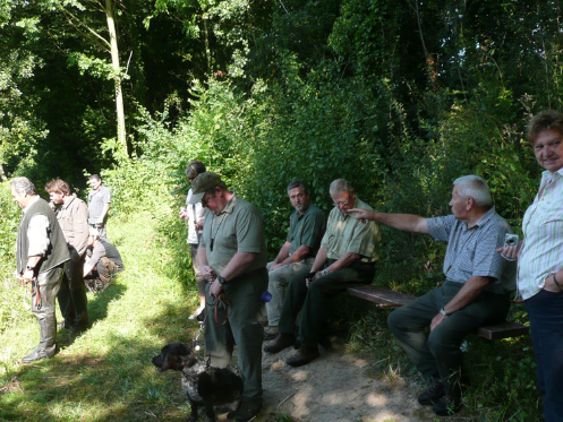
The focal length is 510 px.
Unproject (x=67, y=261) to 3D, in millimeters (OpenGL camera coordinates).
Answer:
(-2601, -619, -6078)

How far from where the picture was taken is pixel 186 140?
9.81 m

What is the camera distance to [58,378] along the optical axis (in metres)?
4.97

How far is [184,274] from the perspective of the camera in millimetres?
7738

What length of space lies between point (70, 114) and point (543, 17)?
2155 cm

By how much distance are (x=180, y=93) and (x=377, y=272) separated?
20.5 meters

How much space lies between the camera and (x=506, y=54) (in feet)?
28.2

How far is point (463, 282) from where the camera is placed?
3751mm

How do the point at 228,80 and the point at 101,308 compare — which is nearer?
the point at 101,308

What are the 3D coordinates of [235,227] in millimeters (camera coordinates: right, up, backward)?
(-367, -135, -4023)

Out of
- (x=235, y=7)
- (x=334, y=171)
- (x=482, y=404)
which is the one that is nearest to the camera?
(x=482, y=404)

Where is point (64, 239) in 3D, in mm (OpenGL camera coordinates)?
(-2478, -322, -5709)

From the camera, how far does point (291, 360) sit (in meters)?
4.91

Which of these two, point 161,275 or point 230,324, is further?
point 161,275

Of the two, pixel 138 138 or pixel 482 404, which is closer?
pixel 482 404

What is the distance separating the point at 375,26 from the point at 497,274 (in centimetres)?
813

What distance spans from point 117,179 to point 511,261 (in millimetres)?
14657

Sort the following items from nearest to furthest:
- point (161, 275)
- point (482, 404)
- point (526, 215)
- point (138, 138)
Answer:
point (526, 215)
point (482, 404)
point (161, 275)
point (138, 138)

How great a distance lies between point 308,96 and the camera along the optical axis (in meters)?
7.86

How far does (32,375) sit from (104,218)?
4716mm

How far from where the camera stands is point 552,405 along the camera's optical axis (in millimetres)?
2700

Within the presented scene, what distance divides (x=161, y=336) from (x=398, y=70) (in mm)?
7233

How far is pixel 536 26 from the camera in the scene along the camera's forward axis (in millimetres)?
7784
